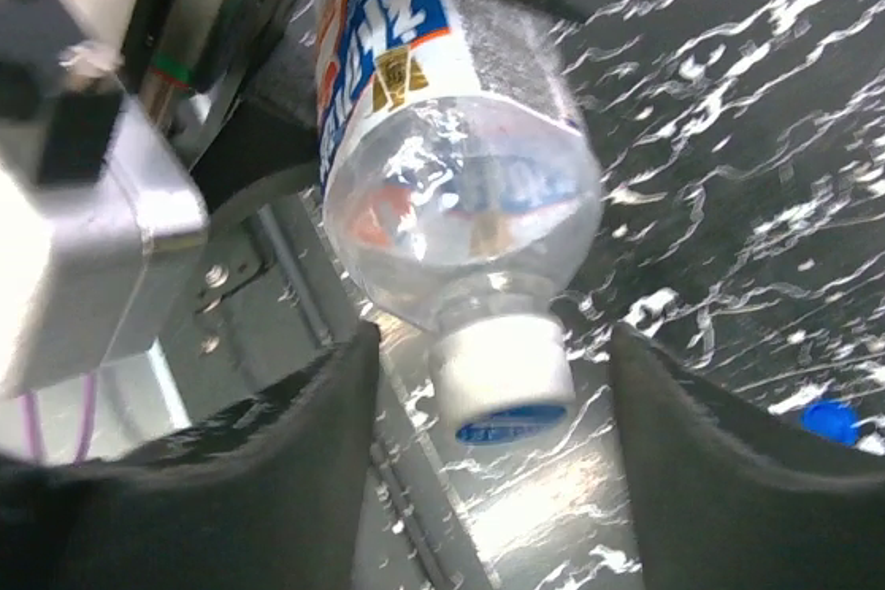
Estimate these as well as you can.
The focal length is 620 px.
Starting at the blue cap at pixel x=833, y=419 in the picture, which horizontal direction leads toward the bottle at pixel x=462, y=176, right or left?
A) left
B) right

A)

In a camera frame with z pointing forward, is the z-offset from the bottle at pixel x=462, y=176 to the blue cap at pixel x=833, y=419 positive or negative?
A) negative
B) positive

B)

Listing them right to left as the camera sees them, which should I name first, the blue cap at pixel x=833, y=419 or the bottle at pixel x=462, y=176?
A) the bottle
B) the blue cap

B)

